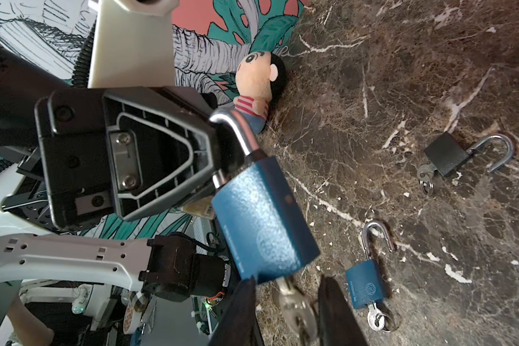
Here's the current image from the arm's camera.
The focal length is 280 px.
<question>Should I advise someone starting from the lock at (272, 244) to search to the left in the image for the blue padlock at (365, 281)?</question>
<answer>no</answer>
<question>Would it be a mistake to say the blue padlock at (365, 281) is farther from the camera than the lock at (272, 244)?</question>
<answer>no</answer>
<question>Which direction, left or right, in the image should the blue padlock at (365, 281) be carried to place it onto the lock at (272, 244)?</question>
<answer>left</answer>
